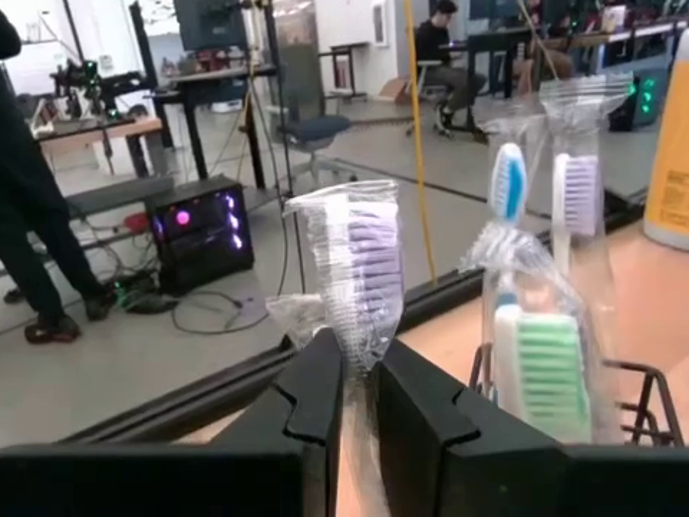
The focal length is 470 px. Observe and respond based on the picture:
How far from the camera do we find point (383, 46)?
5751 mm

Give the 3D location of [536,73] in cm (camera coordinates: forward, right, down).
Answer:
(439.5, 173.9, -168.5)

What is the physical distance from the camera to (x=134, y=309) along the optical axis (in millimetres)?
2206

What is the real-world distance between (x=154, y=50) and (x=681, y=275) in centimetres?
397.3

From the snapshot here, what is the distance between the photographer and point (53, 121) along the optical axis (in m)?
2.33

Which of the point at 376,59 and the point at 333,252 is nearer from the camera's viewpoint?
the point at 333,252

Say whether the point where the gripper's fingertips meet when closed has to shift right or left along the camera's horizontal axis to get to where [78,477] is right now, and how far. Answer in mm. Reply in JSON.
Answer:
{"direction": "left", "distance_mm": 22}

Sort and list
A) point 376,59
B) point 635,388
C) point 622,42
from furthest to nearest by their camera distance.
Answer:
point 376,59 > point 622,42 > point 635,388

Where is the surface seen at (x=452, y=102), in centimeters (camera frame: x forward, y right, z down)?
(490.6, 110.5, -160.5)

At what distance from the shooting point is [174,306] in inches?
87.64

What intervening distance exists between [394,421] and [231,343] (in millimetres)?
1911

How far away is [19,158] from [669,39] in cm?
523.3

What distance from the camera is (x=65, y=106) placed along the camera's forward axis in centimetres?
242.4

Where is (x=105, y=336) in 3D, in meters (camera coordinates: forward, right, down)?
(2.028, -1.091, 0.357)

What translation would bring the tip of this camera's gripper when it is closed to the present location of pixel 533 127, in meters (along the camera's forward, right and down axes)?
(0.079, 0.073, -0.072)

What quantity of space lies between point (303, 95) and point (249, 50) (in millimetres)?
711

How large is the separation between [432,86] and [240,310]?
3.77 metres

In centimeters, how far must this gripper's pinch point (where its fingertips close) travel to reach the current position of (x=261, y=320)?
198.9

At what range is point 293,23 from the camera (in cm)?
495.9

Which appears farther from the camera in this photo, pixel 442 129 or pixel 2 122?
pixel 442 129

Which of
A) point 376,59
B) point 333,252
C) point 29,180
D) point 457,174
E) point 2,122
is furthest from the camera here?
point 376,59

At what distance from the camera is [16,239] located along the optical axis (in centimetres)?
177.6

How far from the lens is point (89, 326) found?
212.0 centimetres

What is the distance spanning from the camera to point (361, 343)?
9.4 centimetres

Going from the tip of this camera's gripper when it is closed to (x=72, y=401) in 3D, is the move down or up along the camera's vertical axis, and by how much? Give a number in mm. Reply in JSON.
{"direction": "down", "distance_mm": 513}

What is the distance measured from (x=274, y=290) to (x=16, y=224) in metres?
1.15

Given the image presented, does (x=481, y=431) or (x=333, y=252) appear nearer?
(x=481, y=431)
